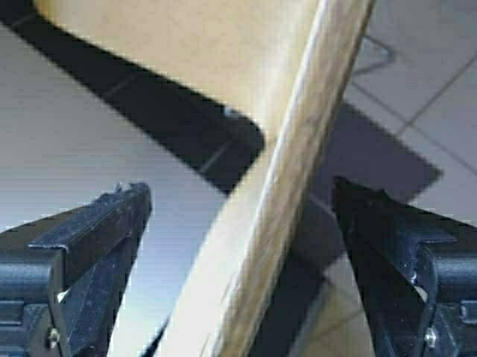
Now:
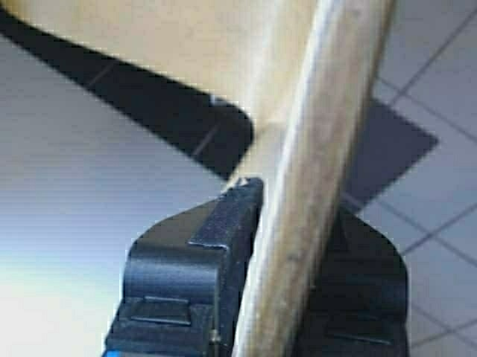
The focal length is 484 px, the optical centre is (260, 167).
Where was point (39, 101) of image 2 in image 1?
[57, 109]
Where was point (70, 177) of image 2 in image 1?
[81, 183]
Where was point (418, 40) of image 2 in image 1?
[426, 73]
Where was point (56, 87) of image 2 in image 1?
[75, 97]
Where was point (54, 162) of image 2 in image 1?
[67, 168]
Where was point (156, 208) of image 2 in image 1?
[162, 220]
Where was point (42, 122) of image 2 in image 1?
[59, 129]
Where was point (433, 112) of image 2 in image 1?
[438, 144]
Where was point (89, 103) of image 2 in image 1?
[105, 114]
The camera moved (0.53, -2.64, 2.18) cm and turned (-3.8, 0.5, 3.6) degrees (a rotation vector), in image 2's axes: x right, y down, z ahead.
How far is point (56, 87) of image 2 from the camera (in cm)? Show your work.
Match in image 1: (75, 97)
Lens distortion: small
Corrected for the turn = (75, 97) rotated by (3.8, -0.5, -3.6) degrees = (63, 76)
Disparity in y = 76 - 87 = -11 px
Pixels from centre = 76 - 167 = -91 px
Depth = (focal length * move down - pixels from centre * move ahead) / disparity = (484 * (-2.64) - (-91) * 2.18) / (-11) = (-1277.76 - (-198.38)) / (-11) = -1079.38 / (-11) = 98.1 cm
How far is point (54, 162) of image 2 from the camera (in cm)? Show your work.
Match in image 1: (67, 168)
Lens distortion: small
Corrected for the turn = (67, 168) rotated by (3.8, -0.5, -3.6) degrees = (61, 148)
Disparity in y = 148 - 162 = -14 px
Pixels from centre = 148 - 167 = -19 px
Depth = (focal length * move down - pixels from centre * move ahead) / disparity = (484 * (-2.64) - (-19) * 2.18) / (-14) = (-1277.76 - (-41.42)) / (-14) = -1236.34 / (-14) = 88.3 cm
